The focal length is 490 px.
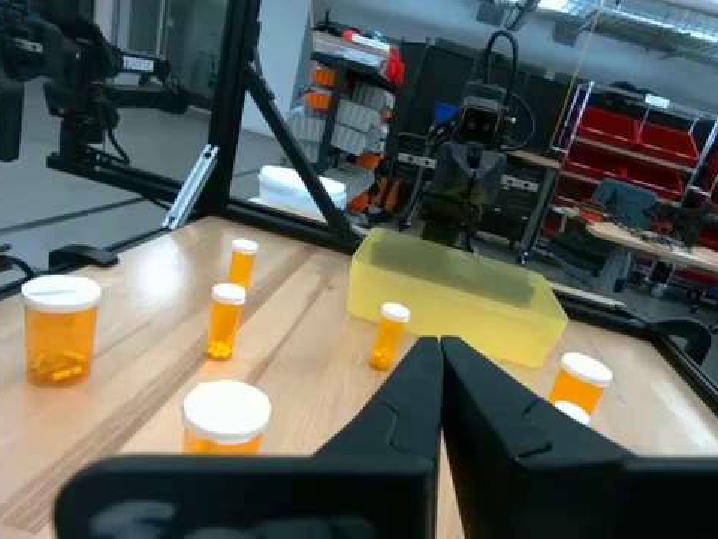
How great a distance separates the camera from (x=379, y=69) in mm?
2683

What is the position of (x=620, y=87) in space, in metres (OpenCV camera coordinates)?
(2.432, -1.694, 4.328)

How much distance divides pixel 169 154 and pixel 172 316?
3502 millimetres

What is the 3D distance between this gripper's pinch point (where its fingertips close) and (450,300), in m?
0.429

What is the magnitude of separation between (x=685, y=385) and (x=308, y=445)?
528 mm

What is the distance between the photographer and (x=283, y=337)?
478 millimetres

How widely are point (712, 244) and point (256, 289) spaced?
3.942 m

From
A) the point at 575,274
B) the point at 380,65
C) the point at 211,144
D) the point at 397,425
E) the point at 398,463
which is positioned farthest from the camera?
the point at 575,274

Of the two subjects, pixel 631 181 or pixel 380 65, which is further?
pixel 631 181

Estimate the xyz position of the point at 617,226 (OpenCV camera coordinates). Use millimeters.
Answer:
(1498, -248, 2705)

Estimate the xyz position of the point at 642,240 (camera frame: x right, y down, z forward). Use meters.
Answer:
(1.507, -0.155, 2.466)

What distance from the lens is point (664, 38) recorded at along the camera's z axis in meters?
4.395

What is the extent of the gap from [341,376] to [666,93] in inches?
210.11

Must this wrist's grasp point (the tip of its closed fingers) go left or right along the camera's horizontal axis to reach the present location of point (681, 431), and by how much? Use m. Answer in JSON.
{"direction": "right", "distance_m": 0.322}

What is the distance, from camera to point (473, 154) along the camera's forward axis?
1.866 feet

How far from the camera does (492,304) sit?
1.711 feet

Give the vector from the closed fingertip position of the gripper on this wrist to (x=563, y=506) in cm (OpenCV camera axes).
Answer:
(0.1, 0.4, -6.4)

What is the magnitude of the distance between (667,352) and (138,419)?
68.5cm

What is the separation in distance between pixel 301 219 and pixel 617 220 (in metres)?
2.723

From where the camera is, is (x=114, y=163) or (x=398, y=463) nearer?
(x=398, y=463)

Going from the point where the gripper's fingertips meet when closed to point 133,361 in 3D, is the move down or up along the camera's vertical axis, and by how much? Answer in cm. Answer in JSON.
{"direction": "down", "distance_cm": 5.4}

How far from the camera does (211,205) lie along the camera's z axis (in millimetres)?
782

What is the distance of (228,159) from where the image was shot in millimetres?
765

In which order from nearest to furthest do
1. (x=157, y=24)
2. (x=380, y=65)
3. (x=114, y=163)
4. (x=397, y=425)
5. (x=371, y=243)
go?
(x=397, y=425), (x=371, y=243), (x=114, y=163), (x=380, y=65), (x=157, y=24)

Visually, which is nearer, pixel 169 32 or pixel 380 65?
pixel 380 65

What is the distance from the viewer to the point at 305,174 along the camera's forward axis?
0.743 m

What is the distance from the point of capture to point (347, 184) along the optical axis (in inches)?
118.60
